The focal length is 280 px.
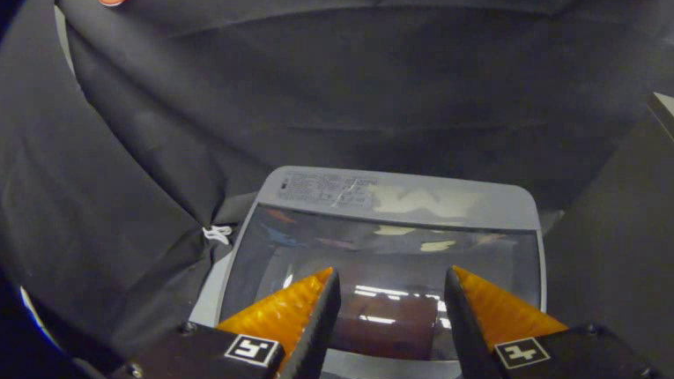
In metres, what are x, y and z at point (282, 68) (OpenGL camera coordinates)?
(-0.121, 0.269, -0.512)

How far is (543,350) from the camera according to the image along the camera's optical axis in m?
0.057

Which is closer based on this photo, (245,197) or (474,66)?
(474,66)

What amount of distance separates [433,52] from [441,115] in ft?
0.587

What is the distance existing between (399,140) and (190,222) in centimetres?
90.7

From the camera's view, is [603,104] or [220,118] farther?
[220,118]

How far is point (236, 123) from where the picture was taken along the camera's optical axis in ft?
2.256

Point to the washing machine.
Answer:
(384, 263)

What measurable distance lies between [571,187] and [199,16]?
1.176 metres

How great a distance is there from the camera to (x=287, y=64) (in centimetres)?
50.3

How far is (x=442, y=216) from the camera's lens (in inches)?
10.91

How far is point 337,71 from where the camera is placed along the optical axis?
1.653ft

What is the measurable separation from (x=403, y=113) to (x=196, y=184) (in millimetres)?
770

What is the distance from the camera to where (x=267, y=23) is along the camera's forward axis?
0.418m

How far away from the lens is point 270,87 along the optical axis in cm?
56.5

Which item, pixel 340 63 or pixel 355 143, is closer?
pixel 340 63

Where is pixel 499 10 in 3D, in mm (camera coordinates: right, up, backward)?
(247, 334, -312)

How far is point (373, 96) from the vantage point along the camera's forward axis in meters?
0.549
